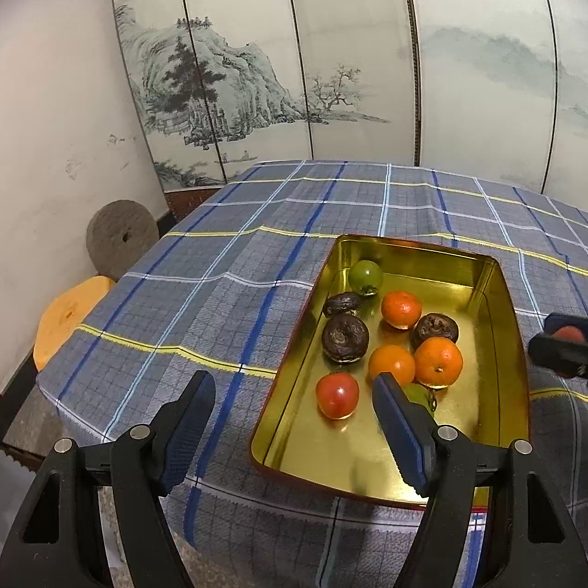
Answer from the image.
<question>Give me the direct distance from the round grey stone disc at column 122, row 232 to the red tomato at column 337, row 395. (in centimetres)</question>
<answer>156.9 cm</answer>
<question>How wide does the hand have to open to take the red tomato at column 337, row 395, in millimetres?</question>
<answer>31 mm</answer>
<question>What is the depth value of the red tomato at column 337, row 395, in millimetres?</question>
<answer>187 mm</answer>
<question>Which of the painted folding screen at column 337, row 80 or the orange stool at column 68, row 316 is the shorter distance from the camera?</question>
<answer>the orange stool</answer>
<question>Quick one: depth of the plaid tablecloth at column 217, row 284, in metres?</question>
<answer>0.314 m</answer>
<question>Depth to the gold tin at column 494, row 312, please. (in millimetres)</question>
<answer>228 mm</answer>
